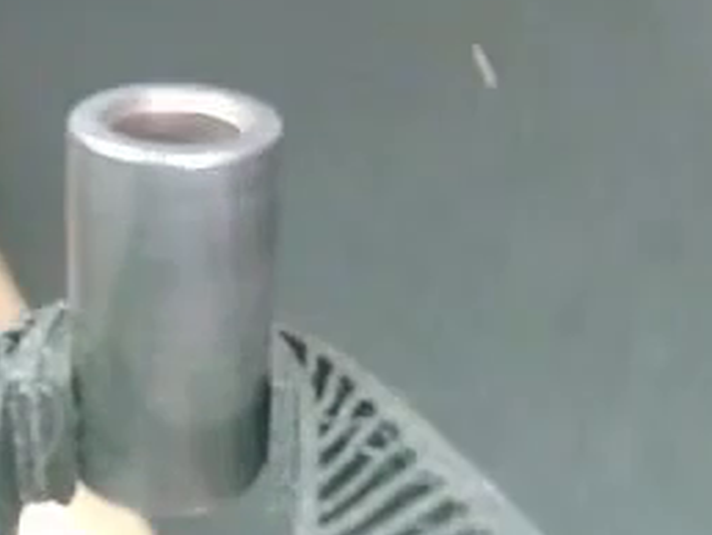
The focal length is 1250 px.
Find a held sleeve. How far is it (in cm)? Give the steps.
Pixel: (175, 246)
Opposite edges: (67, 300), (271, 300)
Size in the image = 271 − 67 = 204 px
True size ≈ 2.0 cm
Distance = focal length × true size / size in the image = 1250 × 2.0 / 204 = 12.3 cm
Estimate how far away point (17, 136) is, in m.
0.29
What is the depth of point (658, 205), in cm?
24.3
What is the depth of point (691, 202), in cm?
24.1
